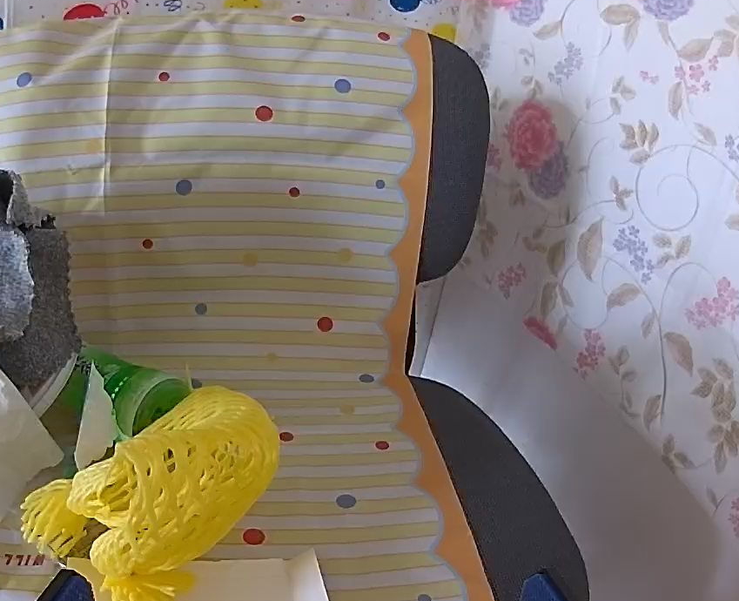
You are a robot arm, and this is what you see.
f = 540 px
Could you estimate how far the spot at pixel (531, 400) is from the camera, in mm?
800
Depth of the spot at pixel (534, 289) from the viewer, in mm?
785
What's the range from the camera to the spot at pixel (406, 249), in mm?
528
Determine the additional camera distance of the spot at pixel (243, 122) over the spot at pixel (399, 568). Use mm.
128
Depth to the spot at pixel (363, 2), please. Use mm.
686
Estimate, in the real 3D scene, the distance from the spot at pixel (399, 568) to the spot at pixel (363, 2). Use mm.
707
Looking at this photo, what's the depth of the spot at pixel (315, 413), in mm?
477
